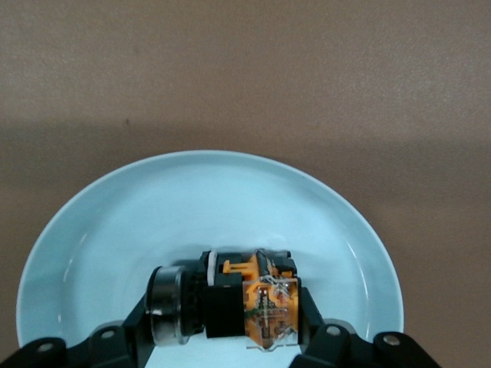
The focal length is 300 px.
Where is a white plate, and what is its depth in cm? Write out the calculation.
Pixel: (166, 208)
Edges: (32, 250), (381, 243)
Size in pixels = √((381 - 32)² + (250 - 243)²) = 349 px
Actual size ≈ 16.0 cm
Depth = focal length · actual size / size in pixels = 300 · 16.0 / 349 = 13.8 cm
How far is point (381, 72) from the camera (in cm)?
13.8
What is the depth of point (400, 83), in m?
0.14
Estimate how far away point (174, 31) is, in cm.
13.4
